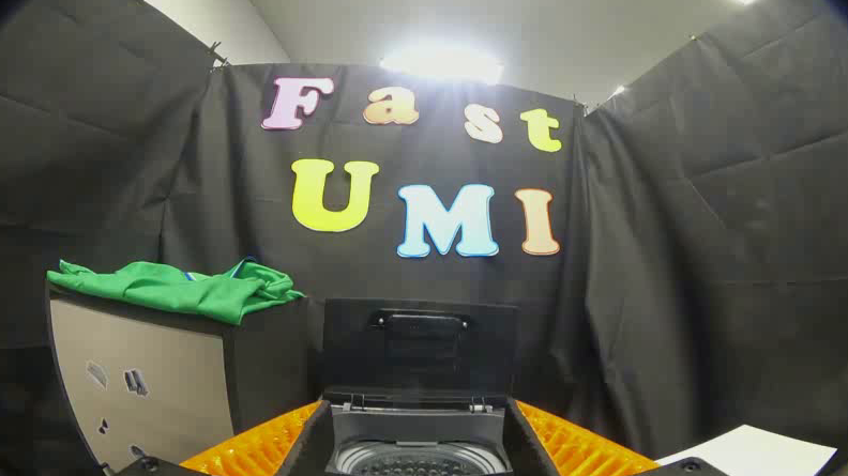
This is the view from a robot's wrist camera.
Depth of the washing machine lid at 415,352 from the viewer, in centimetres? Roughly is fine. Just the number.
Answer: 62
